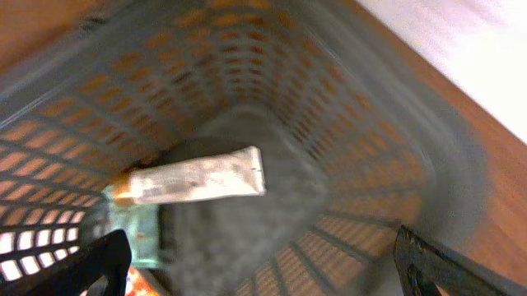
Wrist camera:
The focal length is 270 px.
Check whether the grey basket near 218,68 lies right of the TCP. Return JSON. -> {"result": false}
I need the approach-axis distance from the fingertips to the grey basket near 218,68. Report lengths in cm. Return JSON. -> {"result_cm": 27.1}
